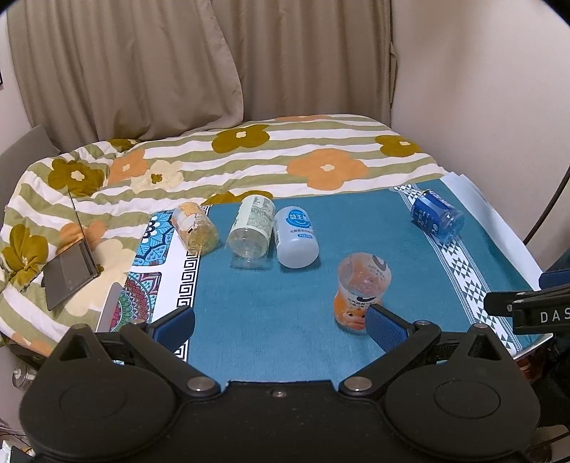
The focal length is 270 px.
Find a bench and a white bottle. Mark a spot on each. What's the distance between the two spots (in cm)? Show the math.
Bench: at (285, 321), depth ~ 33.6 cm
White bottle: at (297, 235), depth ~ 35.7 cm
Offset in the image plane ~ 11.3 cm
Depth offset = 35.7 - 33.6 = 2.1 cm
Straight-line distance = sqrt(offset in the image plane**2 + depth offset**2) = sqrt(11.3**2 + 2.1**2) = 11.5 cm
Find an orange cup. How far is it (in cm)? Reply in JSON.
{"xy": [361, 290], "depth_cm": 26.0}
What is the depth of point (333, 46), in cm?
114.8
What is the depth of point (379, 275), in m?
0.271
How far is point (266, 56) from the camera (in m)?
1.159
